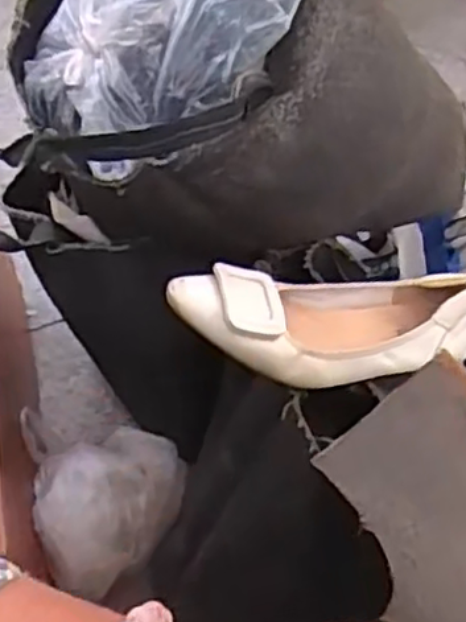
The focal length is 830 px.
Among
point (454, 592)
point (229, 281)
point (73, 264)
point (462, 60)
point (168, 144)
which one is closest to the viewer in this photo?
point (454, 592)

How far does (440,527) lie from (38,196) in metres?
0.60

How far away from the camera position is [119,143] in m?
0.48

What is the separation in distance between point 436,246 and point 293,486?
0.28 metres

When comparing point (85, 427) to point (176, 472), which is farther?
point (85, 427)

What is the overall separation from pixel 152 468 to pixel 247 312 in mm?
255

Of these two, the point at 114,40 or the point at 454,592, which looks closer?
the point at 454,592

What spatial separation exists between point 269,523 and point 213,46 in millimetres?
318

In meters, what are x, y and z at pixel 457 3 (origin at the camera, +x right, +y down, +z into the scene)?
(0.336, -0.462, 1.217)

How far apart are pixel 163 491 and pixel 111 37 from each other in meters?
0.39

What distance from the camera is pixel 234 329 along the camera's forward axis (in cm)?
53.8

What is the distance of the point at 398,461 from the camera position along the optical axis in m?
0.29

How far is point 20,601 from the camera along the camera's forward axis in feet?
0.83

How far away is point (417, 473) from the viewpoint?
29.3 cm

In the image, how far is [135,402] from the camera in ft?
2.73

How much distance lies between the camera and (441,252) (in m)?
0.72

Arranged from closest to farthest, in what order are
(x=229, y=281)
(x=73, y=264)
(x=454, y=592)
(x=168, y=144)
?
(x=454, y=592) < (x=168, y=144) < (x=229, y=281) < (x=73, y=264)

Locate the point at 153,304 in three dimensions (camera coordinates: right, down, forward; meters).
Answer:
(-0.069, -0.006, 0.747)

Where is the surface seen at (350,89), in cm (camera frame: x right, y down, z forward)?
(8.3, -15.6, 57.8)

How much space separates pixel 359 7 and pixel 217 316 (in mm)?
248

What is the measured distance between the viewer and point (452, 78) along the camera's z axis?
1.12m

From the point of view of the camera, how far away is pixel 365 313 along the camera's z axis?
0.61m
